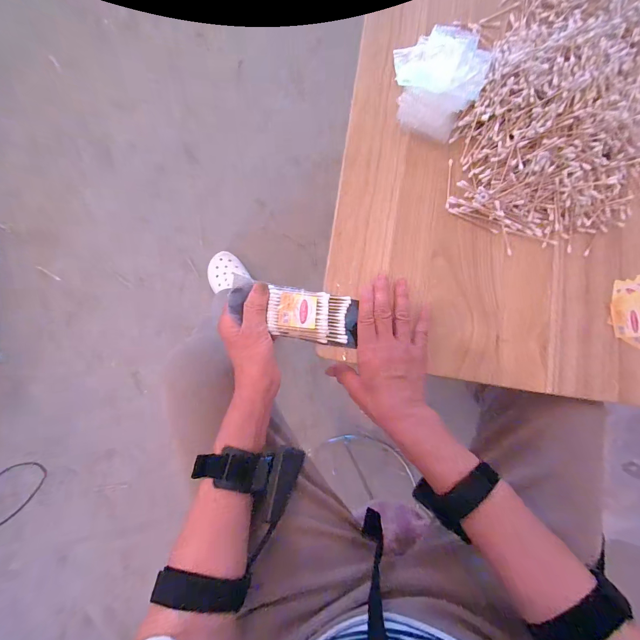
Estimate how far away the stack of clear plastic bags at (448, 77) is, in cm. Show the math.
Edges: (443, 25), (443, 143)
True size ≈ 16.0 cm
Size in the image = 143 - 25 = 118 px
Focal length ≈ 320 px
Distance from the camera = focal length * true size / size in the image = 320 * 16.0 / 118 = 43.4 cm
